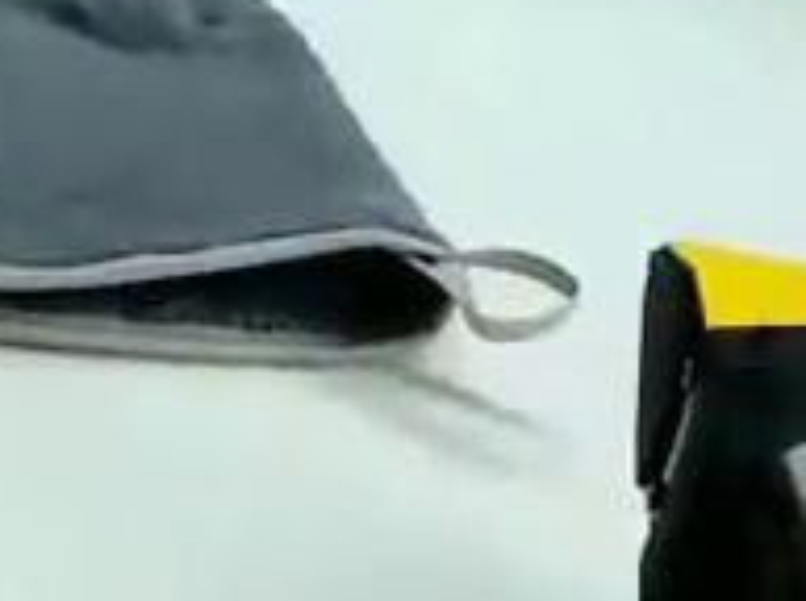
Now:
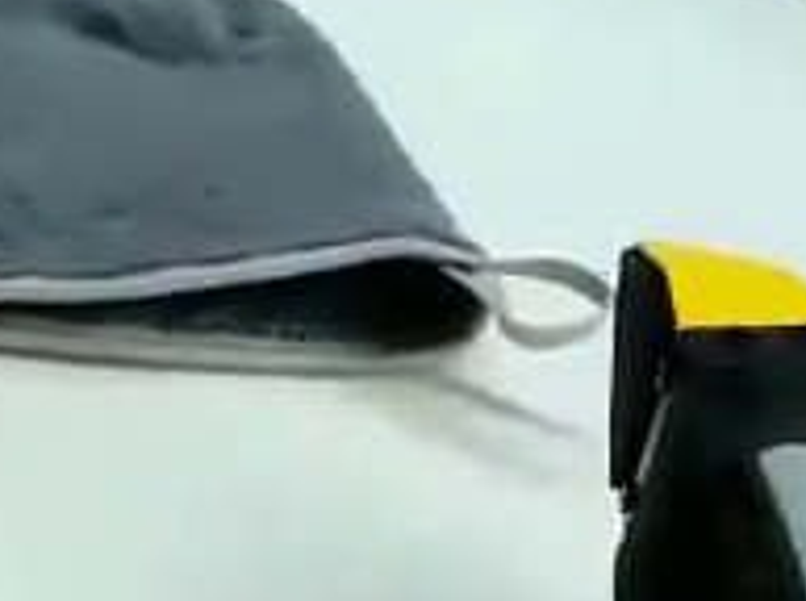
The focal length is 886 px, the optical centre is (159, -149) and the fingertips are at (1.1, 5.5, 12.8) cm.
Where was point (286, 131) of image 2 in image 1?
[252, 120]
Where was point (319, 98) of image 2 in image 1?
[287, 87]
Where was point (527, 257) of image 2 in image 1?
[493, 248]
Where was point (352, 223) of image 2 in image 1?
[317, 213]
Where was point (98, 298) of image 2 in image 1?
[61, 286]
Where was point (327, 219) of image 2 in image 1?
[292, 208]
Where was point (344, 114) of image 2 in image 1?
[312, 104]
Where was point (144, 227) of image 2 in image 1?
[108, 216]
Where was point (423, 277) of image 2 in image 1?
[389, 268]
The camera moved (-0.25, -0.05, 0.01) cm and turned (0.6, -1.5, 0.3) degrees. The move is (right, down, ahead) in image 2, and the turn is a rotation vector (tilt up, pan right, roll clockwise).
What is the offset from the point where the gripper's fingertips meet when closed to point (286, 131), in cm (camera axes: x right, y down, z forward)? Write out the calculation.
Same point in image 1: (252, 120)
Lens distortion: small
Without the rotation = (252, 120) rotated by (-0.6, 1.5, -0.3) degrees = (277, 130)
Shift in x = 277 - 286 = -9 px, too small to triangulate
Estimated depth ~ 25.6 cm
Right of the camera ~ 3.8 cm
Down from the camera ~ 8.4 cm
Offset = (right, down, depth) - fingertips = (3.8, 8.4, 25.6) - (1.1, 5.5, 12.8) = (2.7, 2.9, 12.8) cm
If I closed now, would that point be between the fingertips? no
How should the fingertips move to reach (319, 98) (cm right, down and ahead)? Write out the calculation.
Same point in image 1: (287, 87)
Lens distortion: small
Without the rotation = (287, 87) rotated by (-0.6, 1.5, -0.3) degrees = (312, 97)
Shift in x = 312 - 319 = -7 px, too small to triangulate
Estimated depth ~ 28.5 cm
Right of the camera ~ 5.3 cm
Down from the camera ~ 8.2 cm
Offset = (right, down, depth) - fingertips = (5.3, 8.2, 28.5) - (1.1, 5.5, 12.8) = (4.2, 2.7, 15.7) cm
If I closed now, would that point be between the fingertips? no
